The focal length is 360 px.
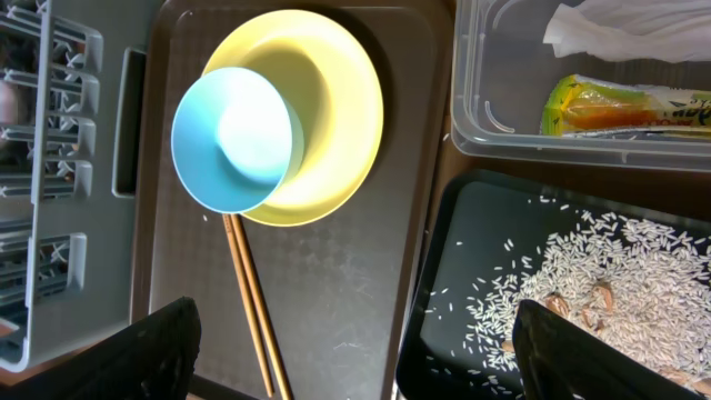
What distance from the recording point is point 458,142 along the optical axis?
0.28m

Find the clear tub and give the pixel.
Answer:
(488, 106)

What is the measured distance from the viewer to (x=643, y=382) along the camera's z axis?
0.204 ft

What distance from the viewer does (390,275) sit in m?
0.31

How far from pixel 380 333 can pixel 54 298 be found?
30.2cm

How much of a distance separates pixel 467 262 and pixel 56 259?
1.200 feet

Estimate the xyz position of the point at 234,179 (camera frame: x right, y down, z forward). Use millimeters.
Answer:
(-111, -18, 342)

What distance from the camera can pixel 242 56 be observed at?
33.2 centimetres

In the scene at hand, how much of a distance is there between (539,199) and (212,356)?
34.8 centimetres

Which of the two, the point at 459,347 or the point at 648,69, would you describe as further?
the point at 459,347

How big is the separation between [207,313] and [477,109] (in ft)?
1.07

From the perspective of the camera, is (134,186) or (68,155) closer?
(68,155)

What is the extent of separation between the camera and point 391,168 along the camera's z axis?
304 millimetres

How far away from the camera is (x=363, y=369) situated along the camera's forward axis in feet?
1.06

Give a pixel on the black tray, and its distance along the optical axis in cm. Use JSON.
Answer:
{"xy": [482, 222], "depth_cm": 28.4}

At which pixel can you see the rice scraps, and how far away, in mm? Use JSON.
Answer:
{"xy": [622, 277], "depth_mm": 255}

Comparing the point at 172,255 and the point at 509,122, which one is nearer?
the point at 509,122

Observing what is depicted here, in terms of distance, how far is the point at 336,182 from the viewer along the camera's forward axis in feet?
1.03

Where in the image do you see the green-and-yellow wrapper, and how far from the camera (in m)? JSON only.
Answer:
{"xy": [628, 109], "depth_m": 0.229}

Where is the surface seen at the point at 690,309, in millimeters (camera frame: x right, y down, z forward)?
(230, 76, 243)

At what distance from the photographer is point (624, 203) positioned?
25.2 centimetres

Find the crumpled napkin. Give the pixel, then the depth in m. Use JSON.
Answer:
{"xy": [633, 27], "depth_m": 0.228}
